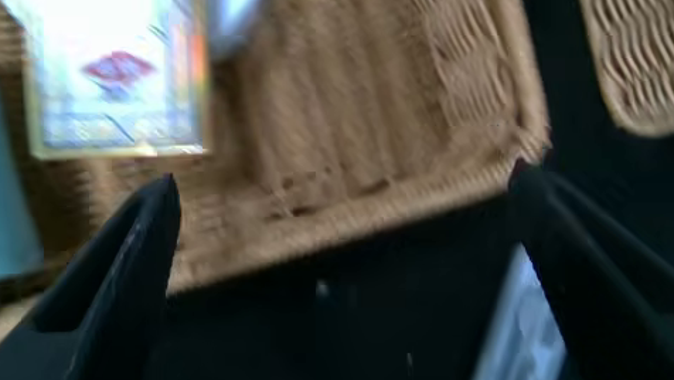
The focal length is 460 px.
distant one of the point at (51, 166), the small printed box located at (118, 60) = point at (51, 166)
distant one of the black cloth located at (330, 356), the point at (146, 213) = black cloth located at (330, 356)
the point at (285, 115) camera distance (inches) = 8
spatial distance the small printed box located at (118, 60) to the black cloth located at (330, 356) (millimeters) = 160
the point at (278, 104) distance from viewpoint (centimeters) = 22
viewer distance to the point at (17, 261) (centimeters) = 15
